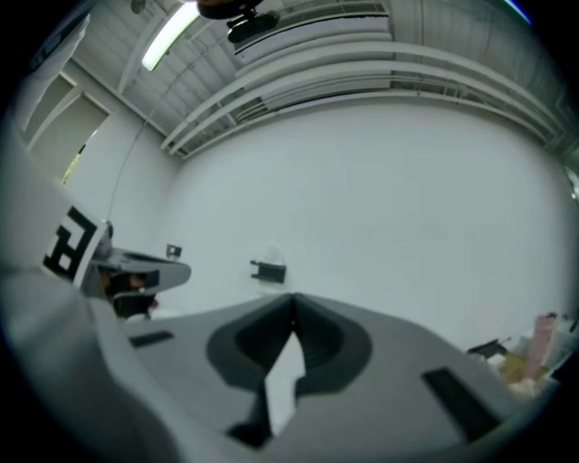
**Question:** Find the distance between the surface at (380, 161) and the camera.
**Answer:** 68.4 cm.

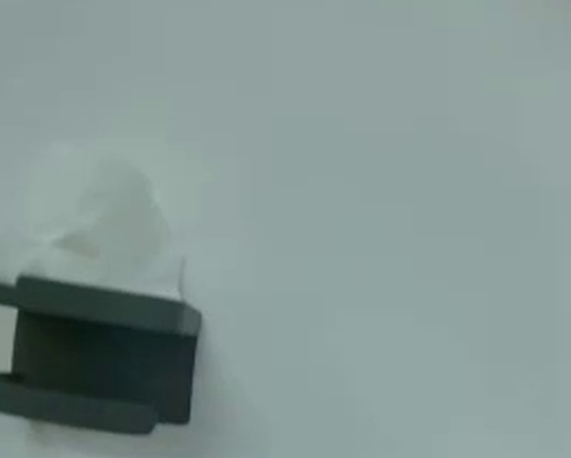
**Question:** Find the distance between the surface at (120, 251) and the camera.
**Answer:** 25.8 cm.

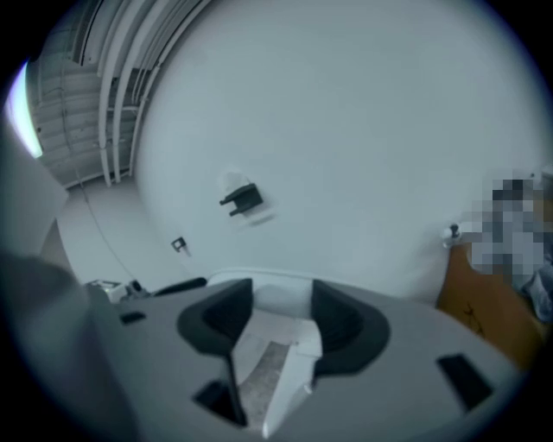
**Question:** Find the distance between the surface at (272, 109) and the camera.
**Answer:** 41.1 cm.

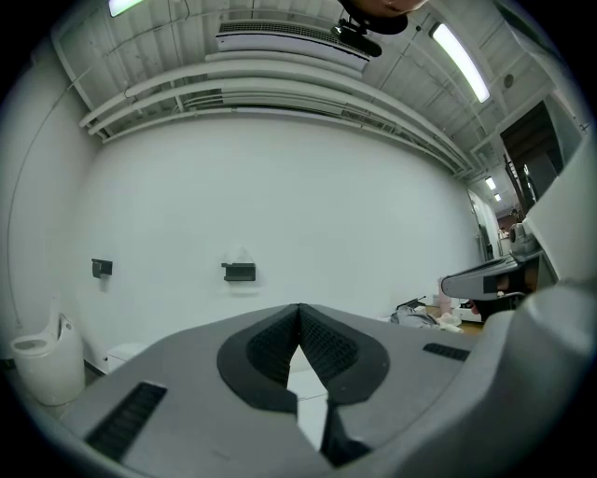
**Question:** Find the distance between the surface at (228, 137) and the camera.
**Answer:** 100.0 cm.

